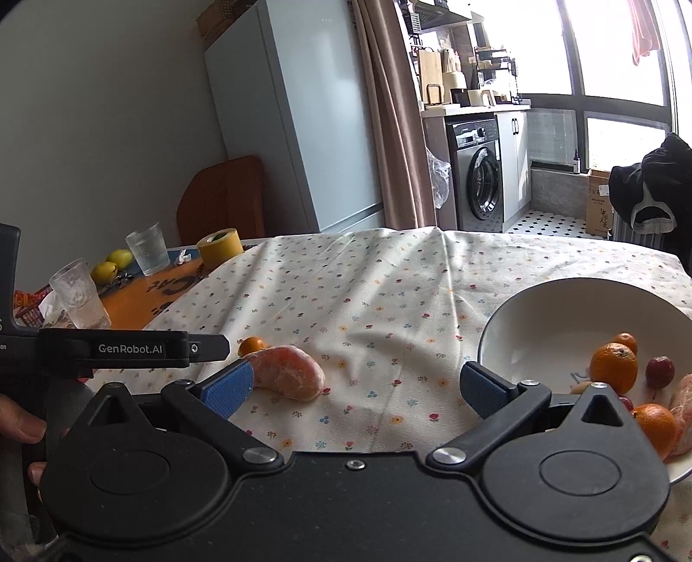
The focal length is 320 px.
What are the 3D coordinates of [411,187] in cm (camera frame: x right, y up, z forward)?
(21.9, 38.4, 121.4)

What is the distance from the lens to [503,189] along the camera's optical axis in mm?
1924

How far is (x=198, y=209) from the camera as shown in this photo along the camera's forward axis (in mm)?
1152

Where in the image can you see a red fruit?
[659, 370]

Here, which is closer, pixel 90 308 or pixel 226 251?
pixel 90 308

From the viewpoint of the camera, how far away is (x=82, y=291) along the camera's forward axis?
374 millimetres

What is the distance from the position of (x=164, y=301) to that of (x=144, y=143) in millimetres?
958

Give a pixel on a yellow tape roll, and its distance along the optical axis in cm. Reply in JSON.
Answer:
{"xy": [219, 247], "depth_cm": 52.8}

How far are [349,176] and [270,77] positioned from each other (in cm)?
44.9

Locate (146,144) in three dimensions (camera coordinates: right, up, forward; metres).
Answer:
(-0.843, 0.571, 1.009)

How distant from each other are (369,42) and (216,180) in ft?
2.621

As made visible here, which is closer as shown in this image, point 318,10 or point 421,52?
point 318,10

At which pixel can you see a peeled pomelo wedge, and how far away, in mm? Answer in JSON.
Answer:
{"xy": [287, 371], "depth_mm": 259}

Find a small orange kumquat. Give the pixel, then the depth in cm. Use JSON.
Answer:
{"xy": [252, 344], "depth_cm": 29.6}

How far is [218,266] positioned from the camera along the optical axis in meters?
0.540

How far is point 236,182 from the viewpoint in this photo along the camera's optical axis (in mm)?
1091

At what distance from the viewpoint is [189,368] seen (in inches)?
11.84

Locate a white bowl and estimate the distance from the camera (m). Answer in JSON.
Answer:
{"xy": [536, 311], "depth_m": 0.242}

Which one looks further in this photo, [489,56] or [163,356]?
[489,56]

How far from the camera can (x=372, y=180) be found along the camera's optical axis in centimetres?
118.0

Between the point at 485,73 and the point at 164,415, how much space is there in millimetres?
2978

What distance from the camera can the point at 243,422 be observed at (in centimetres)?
23.3
